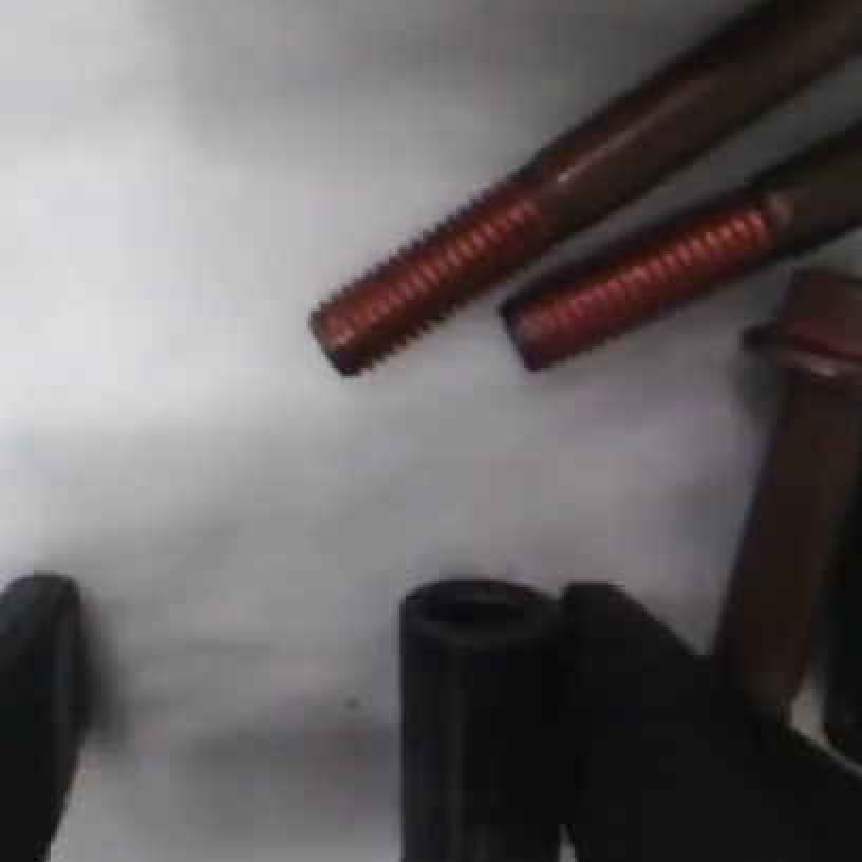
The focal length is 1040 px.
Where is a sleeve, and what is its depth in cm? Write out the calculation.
Position in the image: (478, 744)
Endpoints: (400, 752), (552, 752)
Apparent span = 552 - 400 = 152 px
True span: about 1.7 cm
Distance from the camera = focal length * true span / apparent span = 1040 * 1.7 / 152 = 11.6 cm
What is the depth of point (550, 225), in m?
0.106
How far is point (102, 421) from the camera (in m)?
0.120
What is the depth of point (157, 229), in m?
0.117
